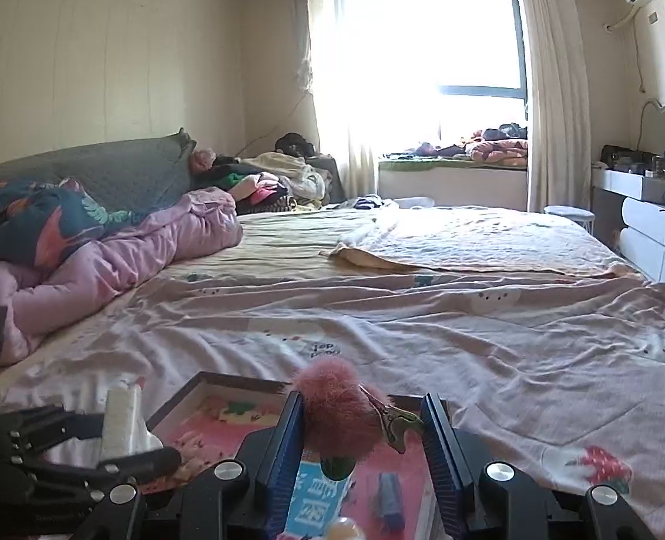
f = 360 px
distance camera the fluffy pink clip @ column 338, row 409 Looks like 0.1 metres.
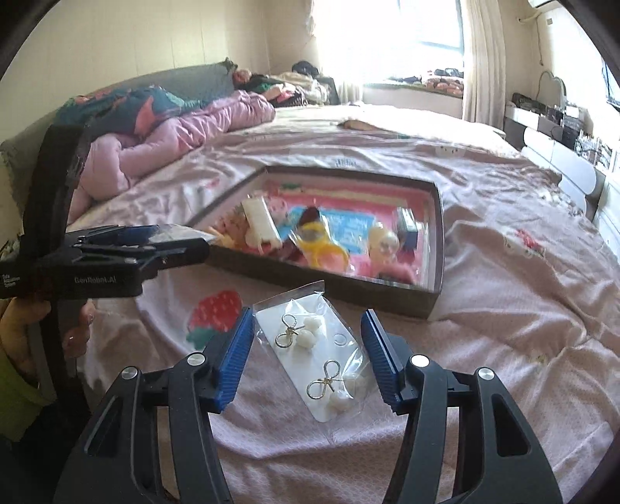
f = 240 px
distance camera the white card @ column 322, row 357 Looks like 0.1 metres.
